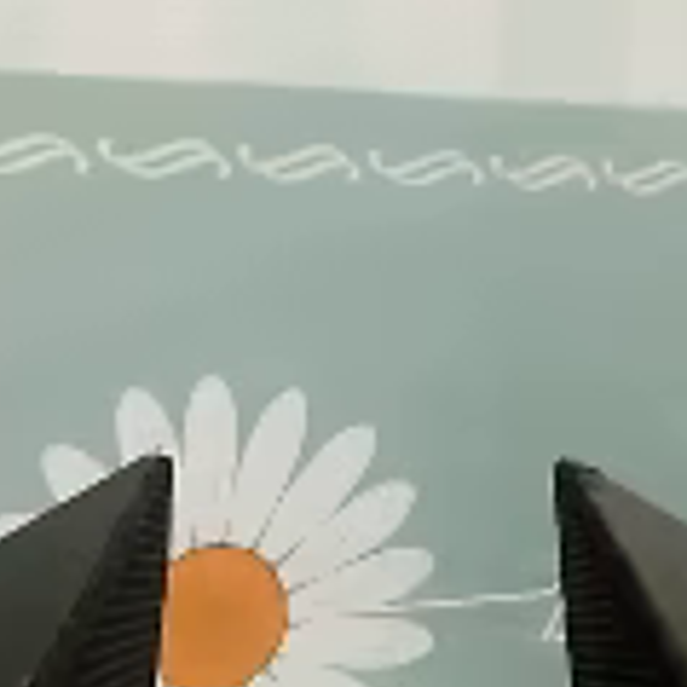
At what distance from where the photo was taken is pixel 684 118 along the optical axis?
383 mm

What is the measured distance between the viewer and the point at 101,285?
33.1 centimetres

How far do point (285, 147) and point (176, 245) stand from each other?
0.04m

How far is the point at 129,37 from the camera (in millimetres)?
328

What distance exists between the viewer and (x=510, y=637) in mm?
378

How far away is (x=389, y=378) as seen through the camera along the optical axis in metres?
0.36

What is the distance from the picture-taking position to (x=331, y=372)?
35.4 cm

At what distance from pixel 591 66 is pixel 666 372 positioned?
88mm

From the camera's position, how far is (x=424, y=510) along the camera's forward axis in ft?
1.20

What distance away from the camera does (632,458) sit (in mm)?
387

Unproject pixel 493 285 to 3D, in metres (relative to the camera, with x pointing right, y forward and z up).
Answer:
(0.040, 0.367, 0.015)

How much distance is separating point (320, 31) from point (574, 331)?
4.21 inches

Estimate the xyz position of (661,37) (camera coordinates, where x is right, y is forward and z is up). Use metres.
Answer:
(0.088, 0.378, 0.084)

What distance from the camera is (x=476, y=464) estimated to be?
37.0cm

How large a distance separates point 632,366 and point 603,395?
0.47 inches

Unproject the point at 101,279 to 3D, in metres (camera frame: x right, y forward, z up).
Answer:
(-0.058, 0.331, 0.015)

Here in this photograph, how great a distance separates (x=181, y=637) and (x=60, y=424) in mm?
62

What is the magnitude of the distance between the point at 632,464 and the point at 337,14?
0.15 meters
